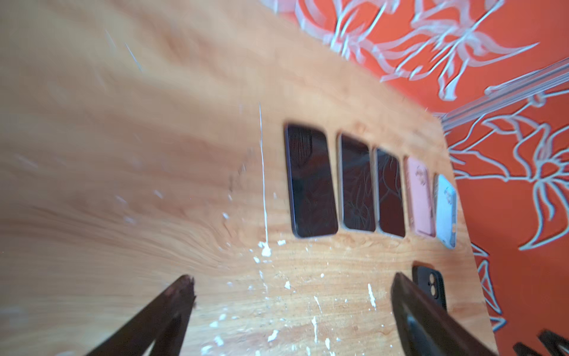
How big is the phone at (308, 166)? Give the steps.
True size ≈ 14.5 cm
Endpoints: (305, 126), (315, 236)
Apparent size = √((315 - 305)² + (236 - 126)²) = 110 px
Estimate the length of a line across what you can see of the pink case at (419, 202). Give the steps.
True size ≈ 15.3 cm
Endpoints: (415, 158), (423, 235)
Apparent size = √((423 - 415)² + (235 - 158)²) = 77 px
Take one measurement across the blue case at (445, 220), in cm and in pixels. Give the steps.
True size ≈ 15.4 cm
Endpoints: (444, 177), (447, 247)
Apparent size = √((447 - 444)² + (247 - 177)²) = 70 px
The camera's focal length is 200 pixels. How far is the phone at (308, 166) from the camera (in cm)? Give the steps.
Distance from the camera = focal length · true size / apparent size = 200 · 14.5 / 110 = 26.4 cm
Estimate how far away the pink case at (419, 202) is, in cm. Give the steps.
Distance from the camera = focal length · true size / apparent size = 200 · 15.3 / 77 = 39.7 cm
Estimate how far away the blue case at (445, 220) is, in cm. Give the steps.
Distance from the camera = focal length · true size / apparent size = 200 · 15.4 / 70 = 44.0 cm
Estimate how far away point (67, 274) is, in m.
0.143
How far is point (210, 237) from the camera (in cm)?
19.7
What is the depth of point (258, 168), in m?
0.246
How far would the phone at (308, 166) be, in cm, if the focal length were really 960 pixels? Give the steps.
Distance from the camera = focal length · true size / apparent size = 960 · 14.5 / 110 = 126.5 cm
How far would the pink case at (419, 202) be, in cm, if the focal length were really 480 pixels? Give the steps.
Distance from the camera = focal length · true size / apparent size = 480 · 15.3 / 77 = 95.4 cm
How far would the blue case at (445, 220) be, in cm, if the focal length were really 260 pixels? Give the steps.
Distance from the camera = focal length · true size / apparent size = 260 · 15.4 / 70 = 57.2 cm
